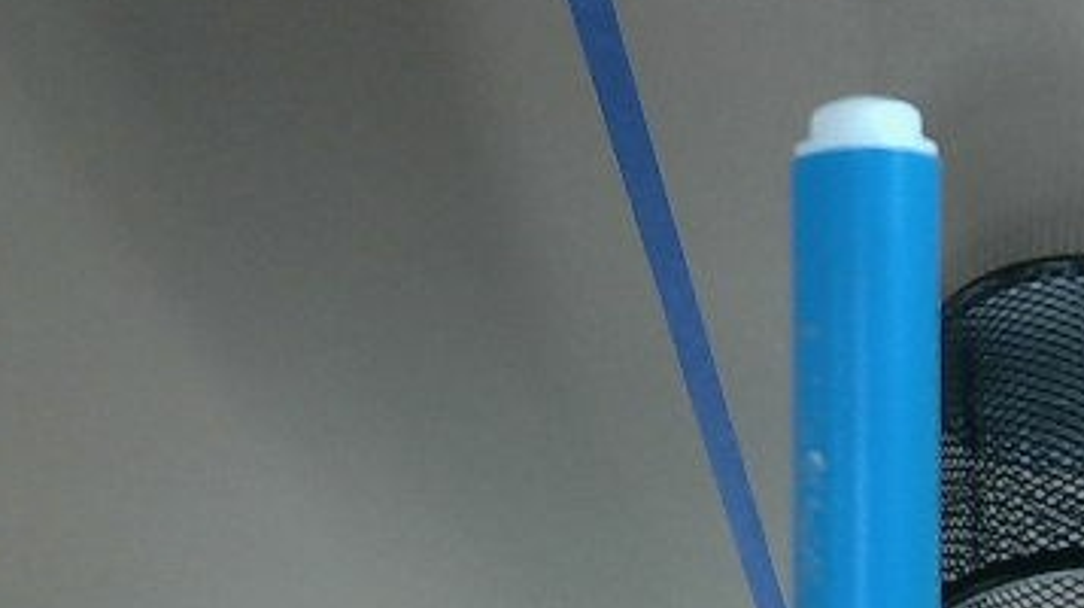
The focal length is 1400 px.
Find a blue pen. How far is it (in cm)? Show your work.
Position in the image: (866, 165)
Edges: (797, 573), (936, 573)
Apparent size = 936 − 797 = 139 px
True size ≈ 1.3 cm
Distance from the camera = focal length × true size / apparent size = 1400 × 1.3 / 139 = 13.1 cm
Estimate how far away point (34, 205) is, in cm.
37.9
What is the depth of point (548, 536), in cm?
47.7
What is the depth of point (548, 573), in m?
0.495
